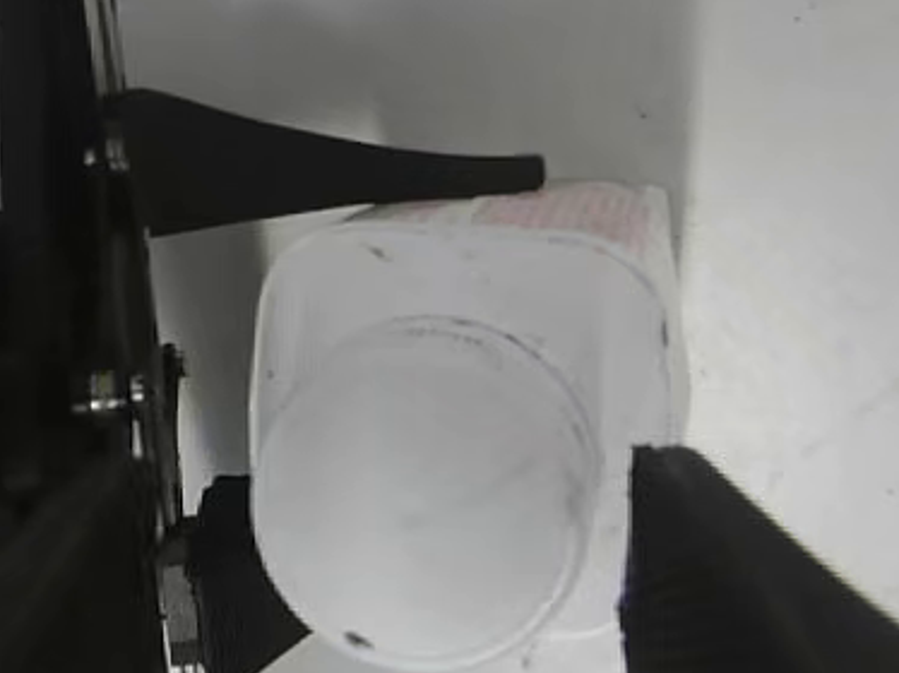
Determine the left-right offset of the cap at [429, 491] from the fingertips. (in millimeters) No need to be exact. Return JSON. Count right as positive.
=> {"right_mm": 4}
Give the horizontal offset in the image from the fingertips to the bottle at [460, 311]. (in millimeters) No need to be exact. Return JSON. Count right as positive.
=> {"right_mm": 8}
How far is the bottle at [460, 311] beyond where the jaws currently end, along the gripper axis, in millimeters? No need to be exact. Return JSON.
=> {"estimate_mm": 25}
